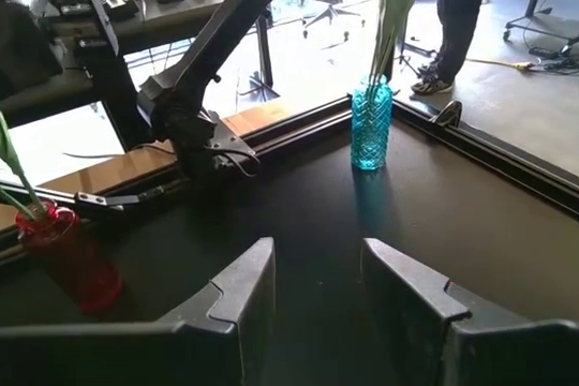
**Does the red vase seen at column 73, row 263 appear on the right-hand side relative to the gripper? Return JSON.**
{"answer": false}

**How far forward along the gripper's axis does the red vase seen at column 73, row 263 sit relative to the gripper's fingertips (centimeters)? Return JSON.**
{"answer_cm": 19.7}

